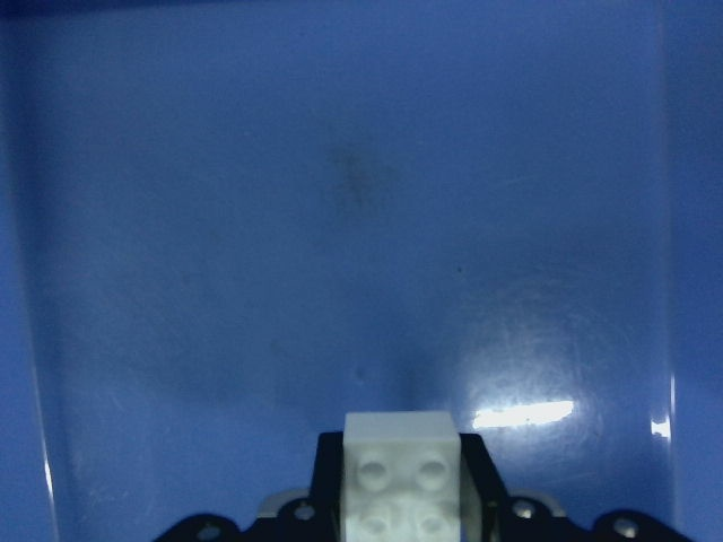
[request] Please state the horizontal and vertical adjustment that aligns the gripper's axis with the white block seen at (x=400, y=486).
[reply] You point straight at the white block seen at (x=400, y=486) after moving 2 millimeters to the left and 1 millimeter down.
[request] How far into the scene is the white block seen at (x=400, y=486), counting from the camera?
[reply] Seen from the camera, the white block seen at (x=400, y=486) lies at a depth of 146 millimeters.
